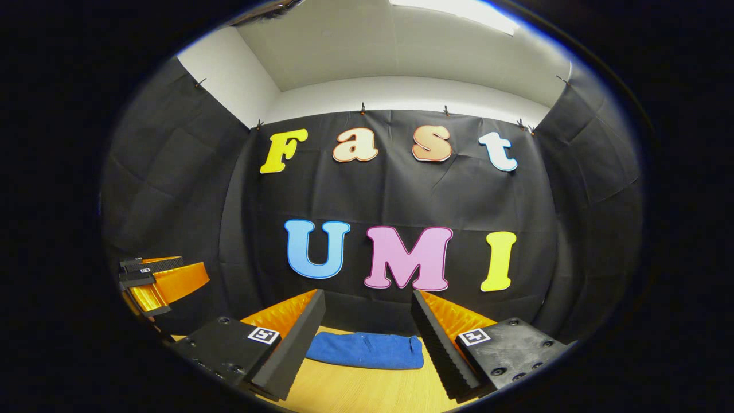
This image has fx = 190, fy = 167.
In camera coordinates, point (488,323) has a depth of 7.6 centimetres.
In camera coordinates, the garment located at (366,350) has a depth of 54.9 centimetres.
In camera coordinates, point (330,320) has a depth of 73.8 centimetres.
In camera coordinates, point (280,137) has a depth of 98.8 centimetres.
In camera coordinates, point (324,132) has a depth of 95.4 centimetres.
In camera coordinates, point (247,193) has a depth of 88.7 centimetres.
